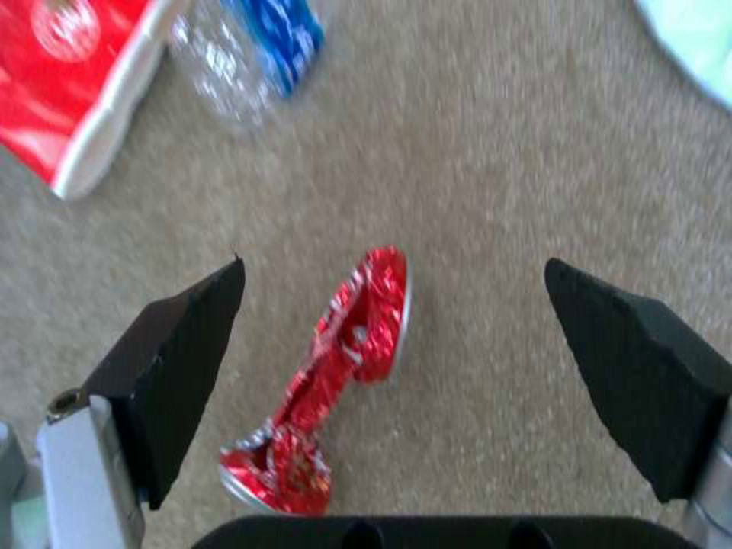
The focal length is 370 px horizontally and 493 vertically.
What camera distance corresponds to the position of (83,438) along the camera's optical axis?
0.063m

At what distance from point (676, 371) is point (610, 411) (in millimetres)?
23

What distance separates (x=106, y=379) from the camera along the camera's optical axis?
0.074 meters

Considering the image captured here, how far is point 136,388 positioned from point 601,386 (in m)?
0.110

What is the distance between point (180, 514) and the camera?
9.65 inches

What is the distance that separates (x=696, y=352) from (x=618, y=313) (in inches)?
0.64

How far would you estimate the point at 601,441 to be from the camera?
0.223m

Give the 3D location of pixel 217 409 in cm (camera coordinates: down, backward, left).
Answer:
(7.0, -25.1, 10.2)

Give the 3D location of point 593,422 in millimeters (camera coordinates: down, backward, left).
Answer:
(70, -225, -139)

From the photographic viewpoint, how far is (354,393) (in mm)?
244

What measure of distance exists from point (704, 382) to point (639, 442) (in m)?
0.021

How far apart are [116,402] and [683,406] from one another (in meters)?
0.112

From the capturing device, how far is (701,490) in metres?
0.072

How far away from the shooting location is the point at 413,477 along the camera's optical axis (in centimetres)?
23.2

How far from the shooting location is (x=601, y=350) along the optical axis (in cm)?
9.7

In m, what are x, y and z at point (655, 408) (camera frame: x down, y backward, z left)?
(0.023, -0.080, -0.063)

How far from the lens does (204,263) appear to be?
26.1cm
